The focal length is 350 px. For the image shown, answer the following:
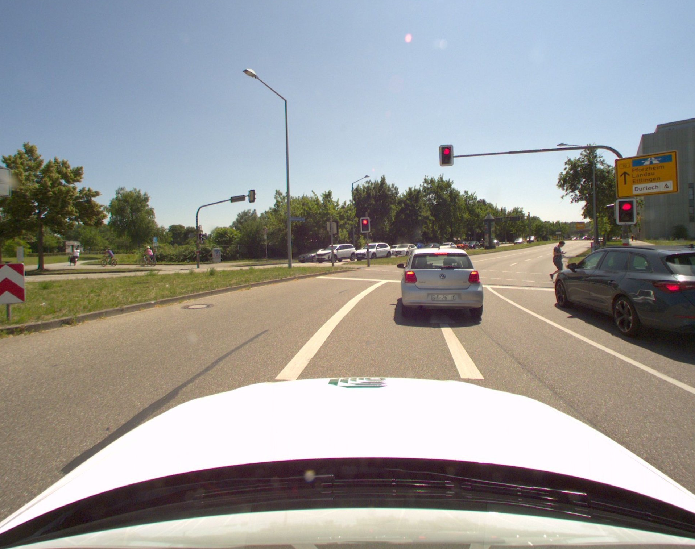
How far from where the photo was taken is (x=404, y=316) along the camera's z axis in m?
7.64

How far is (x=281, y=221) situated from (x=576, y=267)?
38297 mm

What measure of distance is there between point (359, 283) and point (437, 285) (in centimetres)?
725

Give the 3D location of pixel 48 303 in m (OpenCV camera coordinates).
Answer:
(-7.47, 0.68, 8.97)

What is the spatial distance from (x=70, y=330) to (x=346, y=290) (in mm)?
7272

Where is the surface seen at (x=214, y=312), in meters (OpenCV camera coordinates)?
(-3.14, 0.87, 8.43)

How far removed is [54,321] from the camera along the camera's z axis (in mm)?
7067

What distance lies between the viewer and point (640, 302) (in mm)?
5284

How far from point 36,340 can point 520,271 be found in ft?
62.8

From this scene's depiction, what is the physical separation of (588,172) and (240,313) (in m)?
36.9

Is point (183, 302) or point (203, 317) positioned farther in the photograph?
point (183, 302)

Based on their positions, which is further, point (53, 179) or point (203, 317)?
point (53, 179)

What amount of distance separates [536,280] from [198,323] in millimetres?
13107

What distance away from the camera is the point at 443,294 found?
22.9 feet

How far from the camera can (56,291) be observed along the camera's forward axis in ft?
38.8

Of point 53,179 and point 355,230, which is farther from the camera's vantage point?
point 355,230

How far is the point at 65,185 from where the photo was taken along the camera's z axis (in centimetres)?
2978

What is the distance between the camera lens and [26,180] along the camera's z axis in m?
27.7

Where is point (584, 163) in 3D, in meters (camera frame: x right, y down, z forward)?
(23.24, -10.72, 33.40)

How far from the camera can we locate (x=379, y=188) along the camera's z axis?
155 feet

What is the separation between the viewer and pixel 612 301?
598 cm

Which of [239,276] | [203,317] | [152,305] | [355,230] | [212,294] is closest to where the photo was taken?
[203,317]

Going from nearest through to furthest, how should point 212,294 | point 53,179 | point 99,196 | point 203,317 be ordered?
point 203,317 < point 212,294 < point 53,179 < point 99,196
